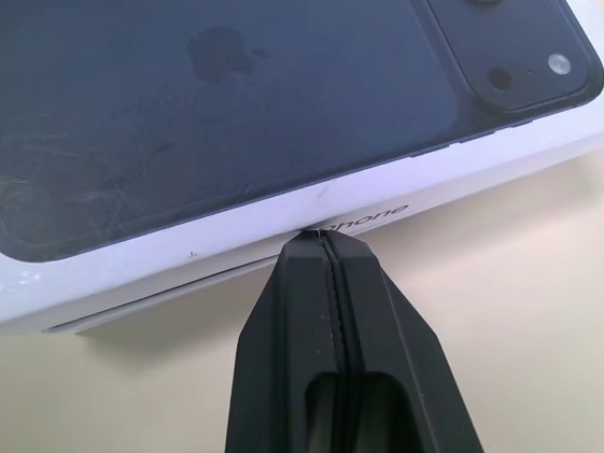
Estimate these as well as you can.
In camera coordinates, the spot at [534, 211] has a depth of 15.5 cm.
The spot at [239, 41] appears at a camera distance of 10.0 cm.
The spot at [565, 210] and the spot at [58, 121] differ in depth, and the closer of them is the spot at [58, 121].
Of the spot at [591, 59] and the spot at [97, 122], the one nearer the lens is the spot at [97, 122].
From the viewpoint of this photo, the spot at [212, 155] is 9.2 cm away.
